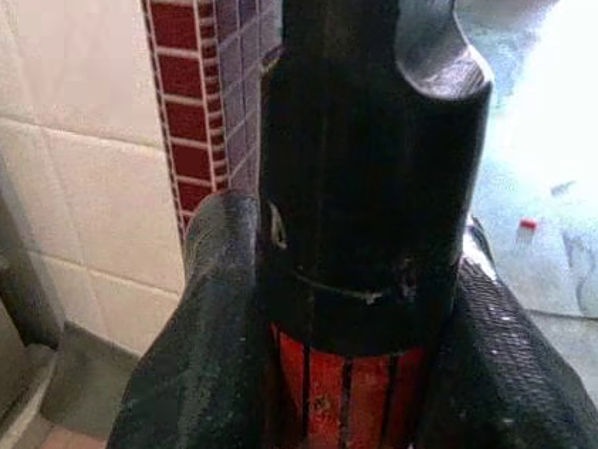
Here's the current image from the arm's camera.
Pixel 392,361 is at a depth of 2.6 inches.
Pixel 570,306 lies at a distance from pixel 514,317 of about 43.4 inches.
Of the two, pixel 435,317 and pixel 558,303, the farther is pixel 558,303.
